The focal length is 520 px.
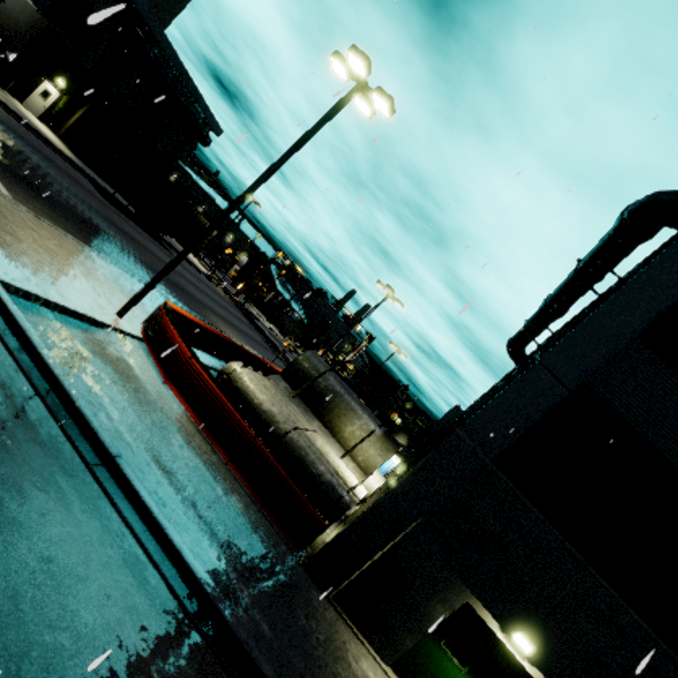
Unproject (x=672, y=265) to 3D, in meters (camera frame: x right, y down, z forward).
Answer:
(7.53, -1.63, 13.03)

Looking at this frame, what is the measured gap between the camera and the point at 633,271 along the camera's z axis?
2102 centimetres

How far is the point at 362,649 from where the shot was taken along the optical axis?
11.8m

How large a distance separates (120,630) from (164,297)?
19.7 m

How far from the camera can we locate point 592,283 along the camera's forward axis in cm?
2172

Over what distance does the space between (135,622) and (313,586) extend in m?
6.79

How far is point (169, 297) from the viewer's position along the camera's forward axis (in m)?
24.9

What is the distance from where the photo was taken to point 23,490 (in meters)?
6.22

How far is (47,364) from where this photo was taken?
8794mm

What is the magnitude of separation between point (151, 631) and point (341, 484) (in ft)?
28.2

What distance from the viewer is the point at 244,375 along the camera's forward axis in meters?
15.4

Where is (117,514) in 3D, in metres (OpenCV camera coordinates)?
(-3.50, 2.77, 7.64)

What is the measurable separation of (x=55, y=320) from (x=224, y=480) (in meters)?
5.71

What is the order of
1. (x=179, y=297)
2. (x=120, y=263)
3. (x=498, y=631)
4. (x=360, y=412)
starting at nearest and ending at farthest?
(x=498, y=631) → (x=360, y=412) → (x=120, y=263) → (x=179, y=297)

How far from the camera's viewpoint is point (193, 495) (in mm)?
10942

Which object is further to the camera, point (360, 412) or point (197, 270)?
point (197, 270)

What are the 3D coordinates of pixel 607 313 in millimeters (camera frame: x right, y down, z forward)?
(6137, -525, 12974)

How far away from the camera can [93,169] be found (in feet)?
134

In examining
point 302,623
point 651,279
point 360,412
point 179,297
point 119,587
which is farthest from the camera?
point 179,297

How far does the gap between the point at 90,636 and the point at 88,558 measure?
115cm

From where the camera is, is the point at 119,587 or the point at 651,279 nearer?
the point at 119,587

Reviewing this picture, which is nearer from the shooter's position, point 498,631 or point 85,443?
point 85,443

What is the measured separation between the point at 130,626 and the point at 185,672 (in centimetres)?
97
